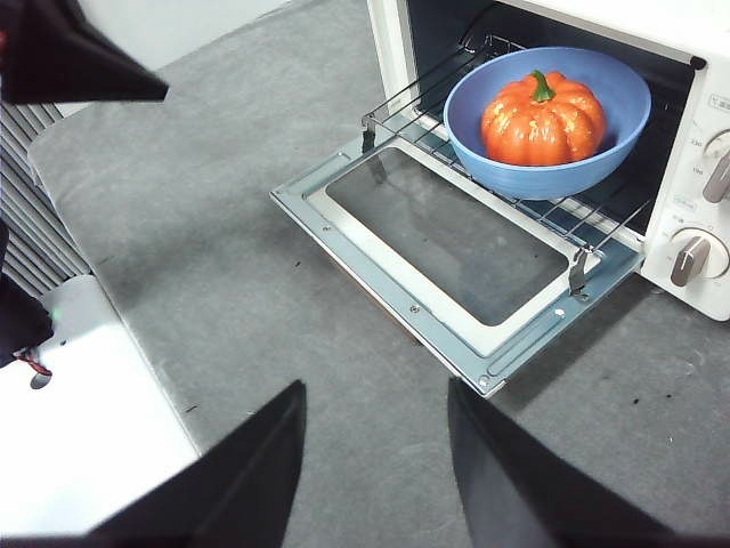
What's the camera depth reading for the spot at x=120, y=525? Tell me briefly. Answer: Maybe 6.9cm.
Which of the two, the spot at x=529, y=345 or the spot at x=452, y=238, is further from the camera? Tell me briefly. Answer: The spot at x=452, y=238 is farther.
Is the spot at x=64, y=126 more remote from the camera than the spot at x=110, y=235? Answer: yes
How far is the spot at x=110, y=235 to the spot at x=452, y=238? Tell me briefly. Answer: Looks like 37.1cm.
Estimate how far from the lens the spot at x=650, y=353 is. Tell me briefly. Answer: Approximately 37.2cm.
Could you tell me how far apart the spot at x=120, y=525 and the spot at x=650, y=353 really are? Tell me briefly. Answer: Roughly 38.3cm in a straight line.
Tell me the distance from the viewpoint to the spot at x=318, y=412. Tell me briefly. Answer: Roughly 39.1cm from the viewpoint.
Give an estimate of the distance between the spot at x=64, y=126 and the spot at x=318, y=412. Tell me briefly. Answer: 60.7cm
